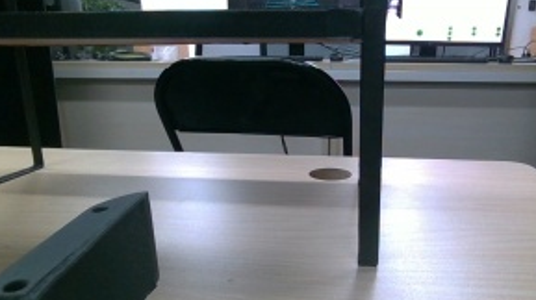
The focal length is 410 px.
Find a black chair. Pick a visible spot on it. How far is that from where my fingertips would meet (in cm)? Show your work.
Where the fingertips would meet: pixel (343, 202), depth ≈ 11.2 cm
Black chair: pixel (253, 104), depth ≈ 86.4 cm
Forward = object depth - fingertip depth = 86.4 - 11.2 = 75.2 cm
Right of the fingertips ≈ -13.2 cm
Down from the fingertips ≈ -16.6 cm
Distance = √(forward² + right² + down²) = √(75.2² + (-13.2)² + (-16.6)²) = 78.1 cm
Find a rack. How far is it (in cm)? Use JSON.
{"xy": [371, 143], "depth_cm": 22.1}
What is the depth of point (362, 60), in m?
0.21
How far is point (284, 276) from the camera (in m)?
0.26
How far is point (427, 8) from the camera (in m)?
1.75
